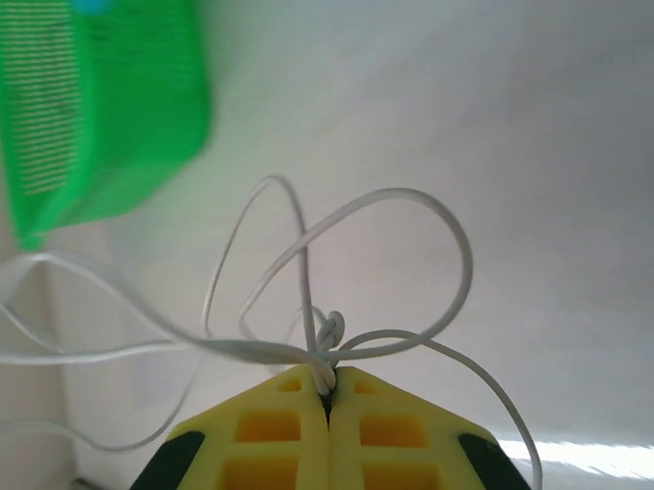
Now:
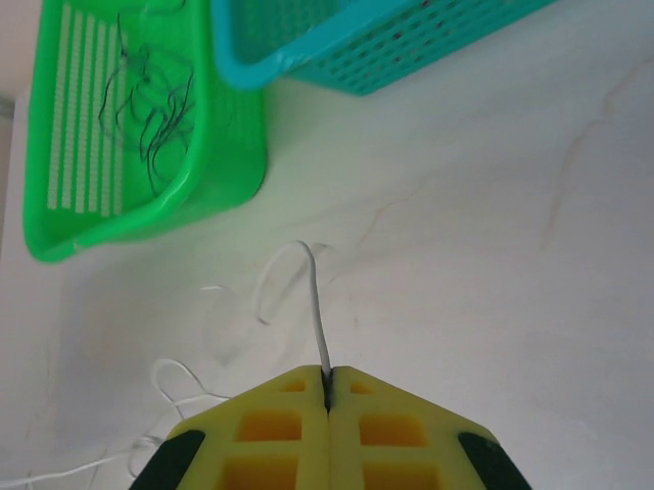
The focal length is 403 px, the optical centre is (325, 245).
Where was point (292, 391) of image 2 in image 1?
on the gripper
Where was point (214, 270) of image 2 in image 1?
[190, 232]
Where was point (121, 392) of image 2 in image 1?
[146, 363]
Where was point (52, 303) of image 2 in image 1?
[86, 284]
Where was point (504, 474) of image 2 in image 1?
on the gripper
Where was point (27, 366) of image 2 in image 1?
[83, 343]
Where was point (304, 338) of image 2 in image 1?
[276, 296]
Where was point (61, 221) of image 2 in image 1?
[44, 208]
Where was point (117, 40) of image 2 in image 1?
out of view
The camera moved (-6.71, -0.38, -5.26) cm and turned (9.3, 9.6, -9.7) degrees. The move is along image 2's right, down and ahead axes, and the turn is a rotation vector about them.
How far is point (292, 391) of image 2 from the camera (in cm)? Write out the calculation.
Match in image 1: it moves with the camera, so can't triangulate
Depth by eye ≈ 8.0 cm
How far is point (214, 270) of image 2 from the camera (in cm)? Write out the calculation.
Match in image 1: (190, 232)
Lens distortion: small
Without the rotation = (190, 232) rotated by (-9.3, -9.6, 9.7) degrees = (108, 269)
Shift in x = 108 - 214 = -106 px
Pixels from centre = 108 - 325 = -217 px
Depth = (focal length × move right - pixels from centre × move ahead) / shift = (403 × (-6.71) - (-217) × (-5.26)) / (-106) = (-2704.13 - 1141.42) / (-106) = -3845.55 / (-106) = 36.3 cm
